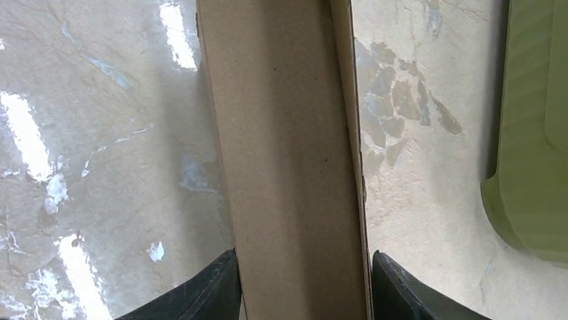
How far is the cardboard at 272,36 from the end effector fingertips? Measure in centimetres. Format: JSON

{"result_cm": 8.3}

